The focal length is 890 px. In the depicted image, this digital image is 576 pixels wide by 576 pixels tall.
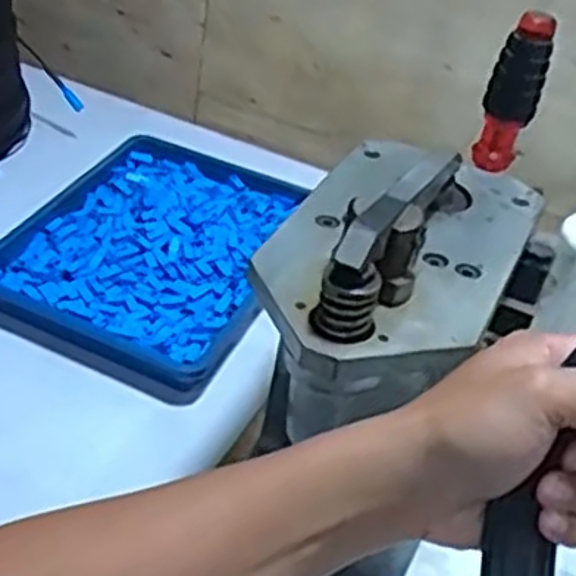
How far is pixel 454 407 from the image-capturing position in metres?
0.37

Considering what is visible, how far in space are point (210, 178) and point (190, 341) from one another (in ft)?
0.82

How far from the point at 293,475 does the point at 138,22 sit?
950 mm

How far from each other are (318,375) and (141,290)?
373 mm

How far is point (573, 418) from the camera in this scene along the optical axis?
1.160 ft

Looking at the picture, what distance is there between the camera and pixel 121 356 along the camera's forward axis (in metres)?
0.73

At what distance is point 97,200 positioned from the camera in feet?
2.87

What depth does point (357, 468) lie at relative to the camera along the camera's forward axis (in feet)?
1.22

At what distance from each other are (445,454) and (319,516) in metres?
0.06

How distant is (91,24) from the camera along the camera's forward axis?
3.934 ft

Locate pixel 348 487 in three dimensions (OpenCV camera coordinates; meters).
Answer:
(0.025, 0.083, 0.371)

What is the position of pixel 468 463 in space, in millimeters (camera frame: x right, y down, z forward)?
(71, 70, 362)

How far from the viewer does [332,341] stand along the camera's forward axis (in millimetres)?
471

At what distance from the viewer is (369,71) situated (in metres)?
1.06

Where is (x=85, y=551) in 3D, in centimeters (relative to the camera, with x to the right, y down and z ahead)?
(-8.4, 10.9, 35.7)

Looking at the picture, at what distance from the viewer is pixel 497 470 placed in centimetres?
36.5

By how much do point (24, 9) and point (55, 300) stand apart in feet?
2.07

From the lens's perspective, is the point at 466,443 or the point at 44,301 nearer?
the point at 466,443

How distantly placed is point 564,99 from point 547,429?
752 mm
